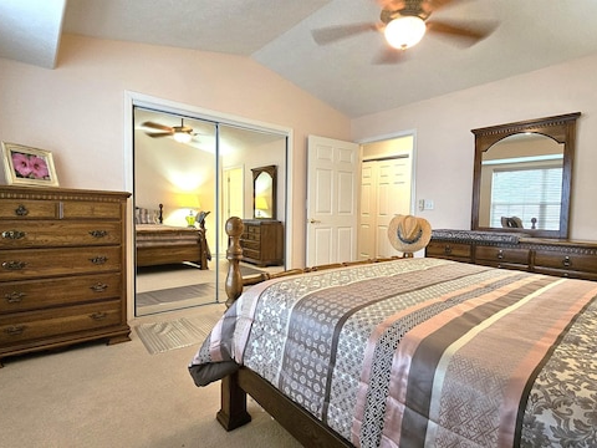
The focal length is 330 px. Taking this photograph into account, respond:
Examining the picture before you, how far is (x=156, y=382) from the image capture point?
2054mm

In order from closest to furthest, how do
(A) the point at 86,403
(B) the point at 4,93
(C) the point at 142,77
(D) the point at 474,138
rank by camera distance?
1. (A) the point at 86,403
2. (B) the point at 4,93
3. (C) the point at 142,77
4. (D) the point at 474,138

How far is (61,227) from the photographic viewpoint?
2.35 metres

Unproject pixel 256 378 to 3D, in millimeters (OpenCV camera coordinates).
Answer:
(-179, 668, 1427)

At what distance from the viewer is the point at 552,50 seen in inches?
114

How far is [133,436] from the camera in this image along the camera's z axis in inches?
62.3

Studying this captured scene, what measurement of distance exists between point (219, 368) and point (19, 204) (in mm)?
1824

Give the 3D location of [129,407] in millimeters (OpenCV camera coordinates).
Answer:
(-916, 997, 1803)

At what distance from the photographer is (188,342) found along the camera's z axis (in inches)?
104

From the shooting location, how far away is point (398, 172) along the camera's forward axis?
5.65m

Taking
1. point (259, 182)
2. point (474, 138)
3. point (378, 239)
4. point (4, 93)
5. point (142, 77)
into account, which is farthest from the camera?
point (378, 239)

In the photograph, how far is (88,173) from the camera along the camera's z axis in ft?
9.34

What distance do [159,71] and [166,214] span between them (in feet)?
4.65

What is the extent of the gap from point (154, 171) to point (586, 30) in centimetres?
397

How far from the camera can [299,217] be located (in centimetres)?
436

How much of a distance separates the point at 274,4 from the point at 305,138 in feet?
6.00

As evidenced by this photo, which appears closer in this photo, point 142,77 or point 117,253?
point 117,253

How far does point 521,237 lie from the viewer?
303 centimetres

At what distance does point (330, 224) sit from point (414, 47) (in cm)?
231

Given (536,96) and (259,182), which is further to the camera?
(259,182)

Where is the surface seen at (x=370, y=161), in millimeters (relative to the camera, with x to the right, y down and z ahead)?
(1314, -1154, 6044)

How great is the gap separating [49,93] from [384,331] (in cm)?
312

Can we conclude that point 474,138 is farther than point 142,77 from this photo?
Yes
